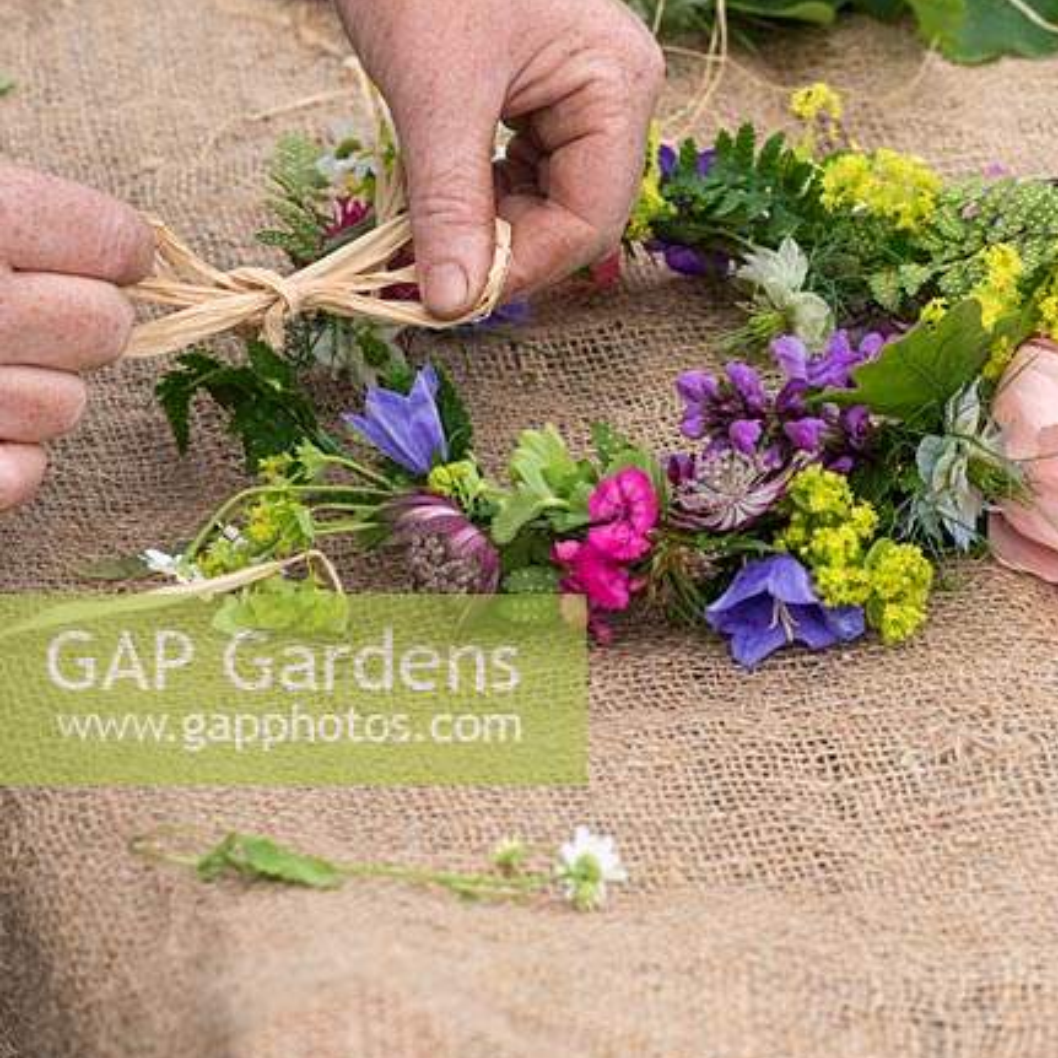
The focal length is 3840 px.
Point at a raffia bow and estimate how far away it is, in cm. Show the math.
Pixel: (290, 290)
Opposite edges: (138, 300), (506, 266)
Span in pixels = sqrt((506 - 138)**2 + (300 - 266)**2) = 370 px
Actual span ~ 10.6 cm
Depth = focal length * actual span / span in pixels = 3840 * 10.6 / 370 = 110.0 cm
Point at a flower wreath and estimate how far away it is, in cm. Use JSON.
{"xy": [791, 438], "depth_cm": 107.7}
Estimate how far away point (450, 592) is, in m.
1.072
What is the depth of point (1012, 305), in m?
1.083
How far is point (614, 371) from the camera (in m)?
1.169
